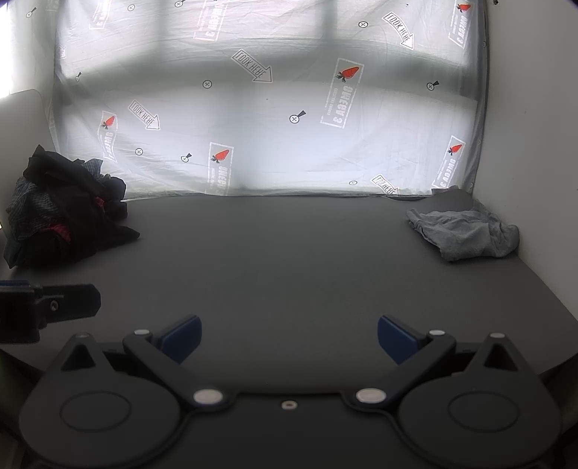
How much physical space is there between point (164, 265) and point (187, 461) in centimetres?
64.2

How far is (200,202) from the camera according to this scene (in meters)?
0.925

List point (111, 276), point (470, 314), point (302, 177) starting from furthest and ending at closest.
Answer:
point (302, 177)
point (111, 276)
point (470, 314)

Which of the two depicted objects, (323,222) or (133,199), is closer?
(323,222)

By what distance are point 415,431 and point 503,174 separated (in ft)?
3.304

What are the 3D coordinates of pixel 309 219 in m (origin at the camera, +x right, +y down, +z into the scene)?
(0.062, -0.043, 0.821)

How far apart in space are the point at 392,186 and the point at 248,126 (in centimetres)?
56.0

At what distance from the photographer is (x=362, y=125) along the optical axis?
0.837 m

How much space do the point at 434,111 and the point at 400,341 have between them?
97.2 cm

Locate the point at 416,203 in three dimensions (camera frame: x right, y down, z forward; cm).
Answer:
(47.0, -12.0, 94.9)

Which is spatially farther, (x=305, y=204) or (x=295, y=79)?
(x=305, y=204)

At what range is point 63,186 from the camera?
59.6 cm

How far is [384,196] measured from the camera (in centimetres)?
98.4

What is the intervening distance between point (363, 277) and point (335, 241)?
0.505 feet

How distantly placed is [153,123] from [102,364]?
974 mm

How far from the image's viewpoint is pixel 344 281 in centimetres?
57.5

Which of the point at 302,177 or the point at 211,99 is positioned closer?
the point at 211,99

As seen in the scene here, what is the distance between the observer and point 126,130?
839mm

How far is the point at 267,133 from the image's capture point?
2.766ft

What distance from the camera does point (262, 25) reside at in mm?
682

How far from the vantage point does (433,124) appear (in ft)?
2.744

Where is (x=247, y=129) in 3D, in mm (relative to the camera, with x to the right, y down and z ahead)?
(-132, -337, 838)

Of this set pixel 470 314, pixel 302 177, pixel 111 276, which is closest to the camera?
pixel 470 314
